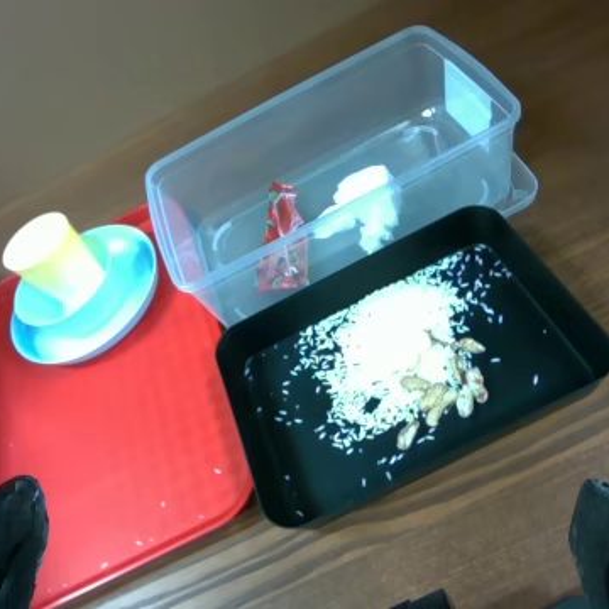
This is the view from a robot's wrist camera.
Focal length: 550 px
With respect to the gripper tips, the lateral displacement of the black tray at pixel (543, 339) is 18.0 centimeters to the right.
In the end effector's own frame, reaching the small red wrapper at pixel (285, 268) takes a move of 2.2 centimeters to the left, 9.4 centimeters down and 35.8 centimeters forward.
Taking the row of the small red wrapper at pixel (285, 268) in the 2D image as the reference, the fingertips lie below it.
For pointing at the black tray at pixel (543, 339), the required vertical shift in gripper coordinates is down.
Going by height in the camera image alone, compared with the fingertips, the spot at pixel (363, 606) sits lower.
